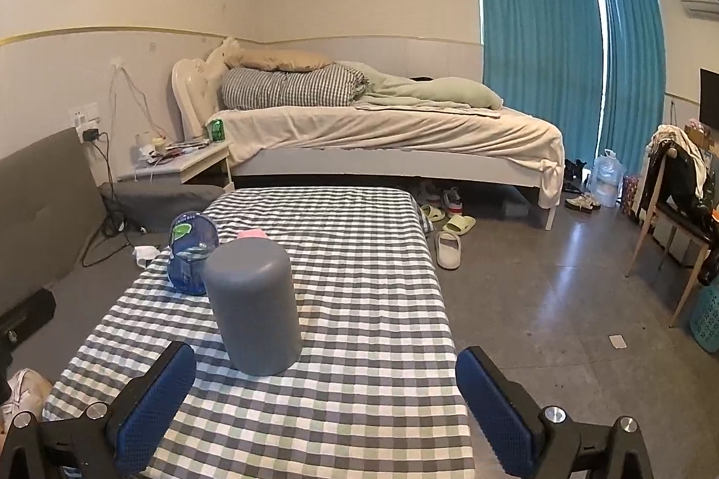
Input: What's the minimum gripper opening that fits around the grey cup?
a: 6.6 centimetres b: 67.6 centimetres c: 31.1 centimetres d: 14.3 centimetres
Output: a
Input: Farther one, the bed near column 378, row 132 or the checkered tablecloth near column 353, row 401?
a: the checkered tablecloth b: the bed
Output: b
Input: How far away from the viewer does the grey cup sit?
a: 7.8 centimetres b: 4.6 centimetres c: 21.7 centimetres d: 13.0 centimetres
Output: c
